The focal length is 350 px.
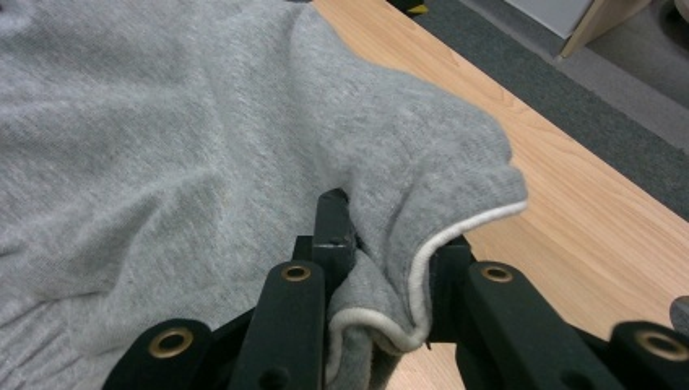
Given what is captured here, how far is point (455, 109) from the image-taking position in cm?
9.2

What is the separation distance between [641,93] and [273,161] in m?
1.61

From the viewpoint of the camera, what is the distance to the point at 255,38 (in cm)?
15.3

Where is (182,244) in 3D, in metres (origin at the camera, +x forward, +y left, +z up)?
(0.133, 0.061, -0.019)

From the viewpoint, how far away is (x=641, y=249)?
0.32m

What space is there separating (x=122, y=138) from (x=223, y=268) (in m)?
0.07

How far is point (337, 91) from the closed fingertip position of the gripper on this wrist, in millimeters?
41

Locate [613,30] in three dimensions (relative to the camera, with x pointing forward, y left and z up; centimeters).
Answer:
(144.6, -111.4, 67.9)

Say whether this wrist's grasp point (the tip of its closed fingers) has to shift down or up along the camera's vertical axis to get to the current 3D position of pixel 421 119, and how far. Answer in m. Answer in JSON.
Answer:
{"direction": "up", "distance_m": 0.026}

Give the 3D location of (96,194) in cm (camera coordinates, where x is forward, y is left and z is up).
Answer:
(13.7, 9.7, 0.0)

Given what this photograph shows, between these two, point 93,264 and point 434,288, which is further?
point 93,264

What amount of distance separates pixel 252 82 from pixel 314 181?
52 millimetres

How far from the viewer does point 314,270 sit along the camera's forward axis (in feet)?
0.23

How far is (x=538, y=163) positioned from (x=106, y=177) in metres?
0.37

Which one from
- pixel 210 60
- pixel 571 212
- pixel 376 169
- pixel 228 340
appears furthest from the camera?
pixel 571 212

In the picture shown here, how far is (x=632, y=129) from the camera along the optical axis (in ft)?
3.85

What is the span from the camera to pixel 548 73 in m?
1.31

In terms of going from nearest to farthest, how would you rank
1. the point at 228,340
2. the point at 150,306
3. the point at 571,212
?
the point at 228,340 → the point at 150,306 → the point at 571,212

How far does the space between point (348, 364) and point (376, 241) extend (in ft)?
0.09

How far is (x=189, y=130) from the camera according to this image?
6.09 inches

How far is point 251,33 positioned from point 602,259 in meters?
0.34

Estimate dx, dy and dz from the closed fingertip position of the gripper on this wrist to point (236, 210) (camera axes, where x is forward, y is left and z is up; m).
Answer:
(0.029, 0.052, 0.000)

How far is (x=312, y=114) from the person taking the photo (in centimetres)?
11.4

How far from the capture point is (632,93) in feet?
4.14

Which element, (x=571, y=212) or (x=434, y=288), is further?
(x=571, y=212)

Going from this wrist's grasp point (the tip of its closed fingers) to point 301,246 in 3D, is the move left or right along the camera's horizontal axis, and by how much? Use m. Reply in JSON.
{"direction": "left", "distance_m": 0.019}

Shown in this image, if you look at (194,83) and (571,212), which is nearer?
(194,83)
